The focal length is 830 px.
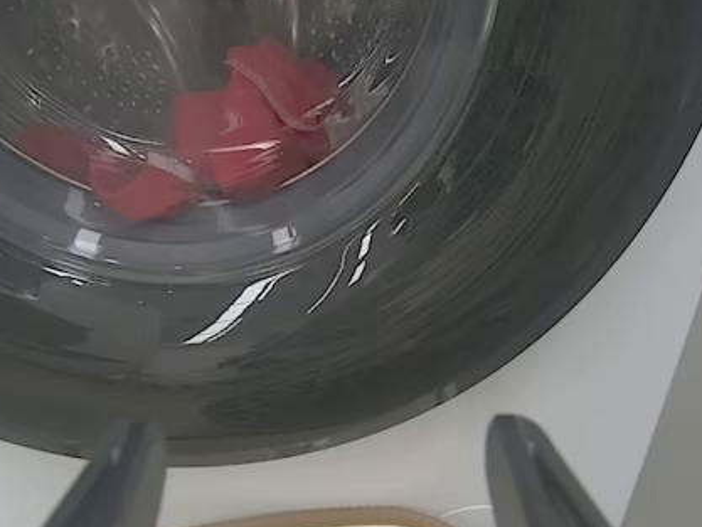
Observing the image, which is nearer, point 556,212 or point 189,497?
point 556,212

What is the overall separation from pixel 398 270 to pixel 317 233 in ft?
0.177

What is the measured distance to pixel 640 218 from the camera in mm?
384

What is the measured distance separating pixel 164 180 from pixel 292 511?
22.5 cm

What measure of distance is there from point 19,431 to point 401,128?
0.830ft

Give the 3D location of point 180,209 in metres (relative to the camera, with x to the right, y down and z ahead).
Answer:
(-0.099, -0.030, 0.472)

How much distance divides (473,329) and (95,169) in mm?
231

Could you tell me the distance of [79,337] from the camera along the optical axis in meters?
0.405

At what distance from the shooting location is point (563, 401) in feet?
1.636

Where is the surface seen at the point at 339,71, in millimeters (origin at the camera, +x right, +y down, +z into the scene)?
(-8, -105, 463)

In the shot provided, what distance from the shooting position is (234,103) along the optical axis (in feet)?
1.555

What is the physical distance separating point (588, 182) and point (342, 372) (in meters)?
0.149

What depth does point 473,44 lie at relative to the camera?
15.39 inches

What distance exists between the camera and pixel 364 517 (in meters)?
0.524

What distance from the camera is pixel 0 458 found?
47.8 centimetres

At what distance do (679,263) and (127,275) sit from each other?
0.972ft

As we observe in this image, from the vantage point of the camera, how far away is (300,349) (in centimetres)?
41.1

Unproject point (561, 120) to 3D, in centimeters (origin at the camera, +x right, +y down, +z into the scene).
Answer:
(9.0, -6.1, 36.6)

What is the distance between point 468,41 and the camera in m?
0.390
